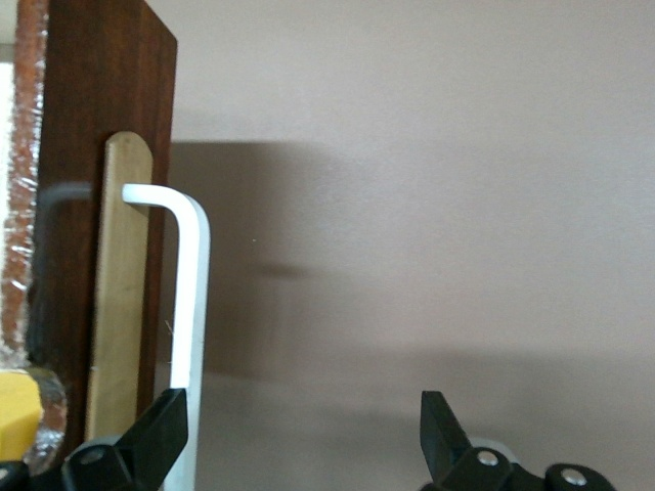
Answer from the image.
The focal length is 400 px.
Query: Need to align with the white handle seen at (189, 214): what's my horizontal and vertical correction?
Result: Left by 1.7 in, then up by 3.0 in
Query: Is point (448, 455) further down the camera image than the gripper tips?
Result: Yes
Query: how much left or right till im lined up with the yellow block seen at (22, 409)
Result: Left by 4.6 in
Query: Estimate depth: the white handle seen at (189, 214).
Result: About 6.0 in
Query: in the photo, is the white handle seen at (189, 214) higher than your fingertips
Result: Yes
